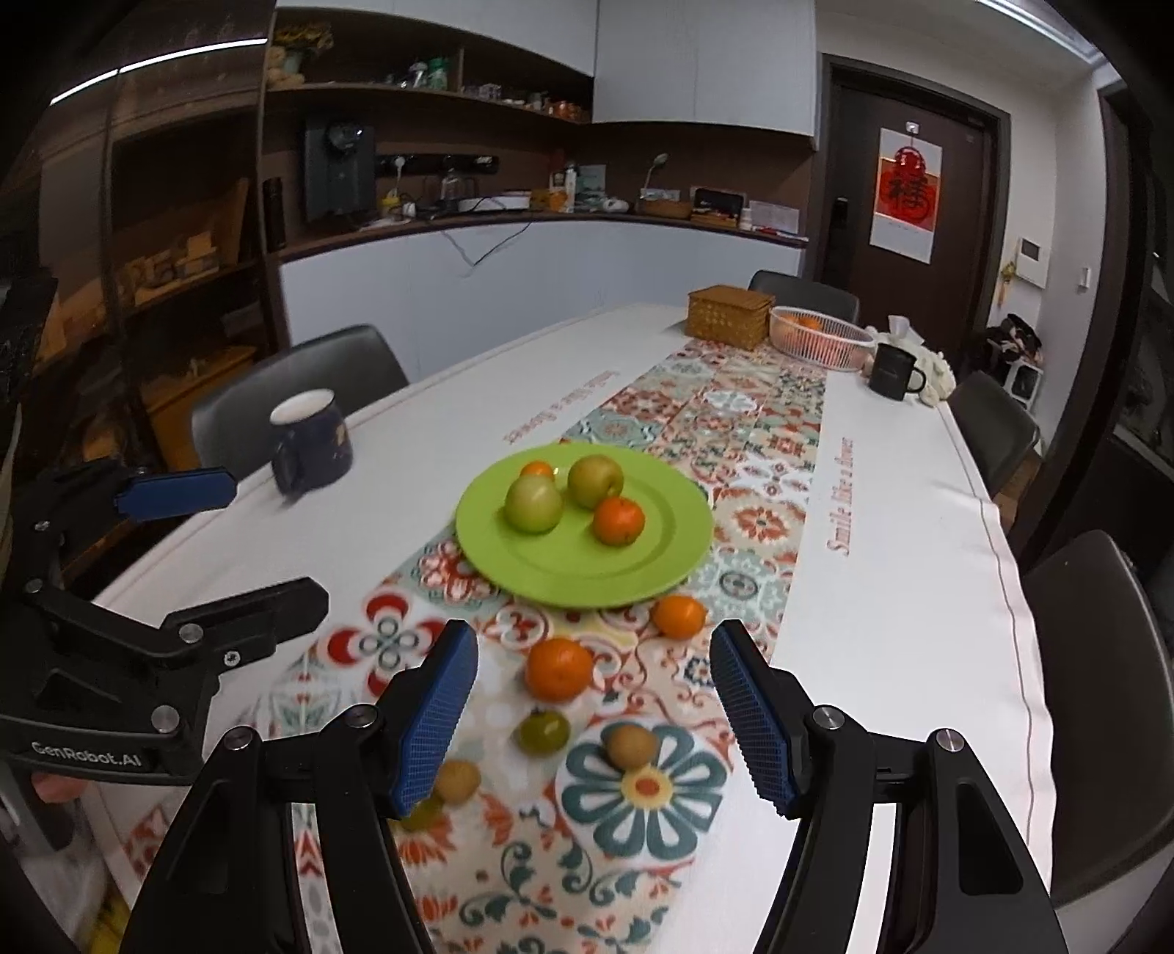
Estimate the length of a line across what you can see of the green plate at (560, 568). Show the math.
True span ≈ 21.4 cm
Opposite edges: (456, 525), (712, 525)
Span in the image = 712 − 456 = 256 px
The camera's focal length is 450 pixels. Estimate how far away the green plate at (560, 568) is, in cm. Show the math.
Distance = focal length × true span / span in the image = 450 × 21.4 / 256 = 37.6 cm
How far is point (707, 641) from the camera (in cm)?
30.3
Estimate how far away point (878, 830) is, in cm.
17.8
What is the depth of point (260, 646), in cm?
9.2
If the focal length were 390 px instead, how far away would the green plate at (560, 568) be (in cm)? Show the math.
Distance = focal length × true span / span in the image = 390 × 21.4 / 256 = 32.6 cm
